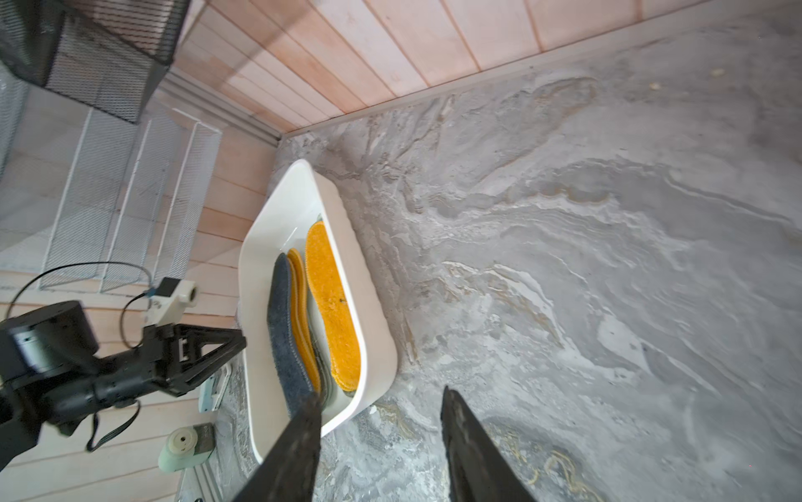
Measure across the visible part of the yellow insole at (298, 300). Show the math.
Real size: about 20.9 cm
Edge pixels: (291, 249), (310, 380)
Size in pixels = sqrt((310 - 291)^2 + (380 - 249)^2) = 132 px
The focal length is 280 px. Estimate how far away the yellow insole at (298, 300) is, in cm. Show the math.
Distance = focal length * real size / size in pixels = 280 * 20.9 / 132 = 44.3 cm
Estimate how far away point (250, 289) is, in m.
0.49
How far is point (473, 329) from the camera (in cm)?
27.1
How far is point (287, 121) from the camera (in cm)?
64.9
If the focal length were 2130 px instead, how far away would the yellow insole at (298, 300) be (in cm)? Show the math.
Distance = focal length * real size / size in pixels = 2130 * 20.9 / 132 = 337.2 cm
